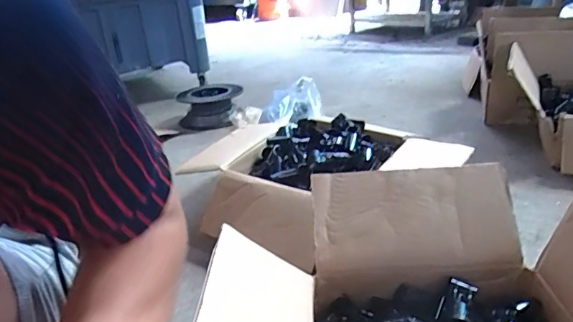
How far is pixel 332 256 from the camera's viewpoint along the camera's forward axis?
1.998ft

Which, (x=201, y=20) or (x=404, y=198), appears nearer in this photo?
(x=404, y=198)

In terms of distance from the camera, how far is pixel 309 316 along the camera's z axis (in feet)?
1.725

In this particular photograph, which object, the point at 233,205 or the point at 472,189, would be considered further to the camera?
the point at 233,205

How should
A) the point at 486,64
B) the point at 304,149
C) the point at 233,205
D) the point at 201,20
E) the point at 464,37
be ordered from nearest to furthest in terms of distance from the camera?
the point at 233,205 < the point at 304,149 < the point at 486,64 < the point at 201,20 < the point at 464,37

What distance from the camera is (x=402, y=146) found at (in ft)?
3.227

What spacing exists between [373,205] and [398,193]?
39 millimetres

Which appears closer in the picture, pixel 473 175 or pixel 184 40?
pixel 473 175

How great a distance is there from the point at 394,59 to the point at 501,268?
209.6cm

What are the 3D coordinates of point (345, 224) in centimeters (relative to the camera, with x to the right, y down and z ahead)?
(8.1, 8.6, 62.4)

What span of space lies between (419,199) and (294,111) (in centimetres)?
90.3

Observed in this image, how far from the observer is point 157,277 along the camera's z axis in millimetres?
321

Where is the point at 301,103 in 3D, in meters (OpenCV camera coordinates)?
(0.050, -0.184, 1.478)

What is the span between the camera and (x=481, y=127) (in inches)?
54.31

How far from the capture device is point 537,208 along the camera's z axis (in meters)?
0.938

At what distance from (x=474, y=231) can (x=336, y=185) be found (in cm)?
19.3

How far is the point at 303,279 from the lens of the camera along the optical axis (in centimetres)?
58.9

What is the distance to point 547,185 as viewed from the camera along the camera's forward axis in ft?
3.429

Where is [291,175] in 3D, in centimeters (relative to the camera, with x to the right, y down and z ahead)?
(0.9, 2.8, 90.4)

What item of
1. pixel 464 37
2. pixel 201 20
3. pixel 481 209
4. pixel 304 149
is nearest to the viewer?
pixel 481 209

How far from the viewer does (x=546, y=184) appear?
3.433ft

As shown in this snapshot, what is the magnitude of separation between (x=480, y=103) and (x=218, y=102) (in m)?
0.928

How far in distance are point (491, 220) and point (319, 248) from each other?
0.754 ft
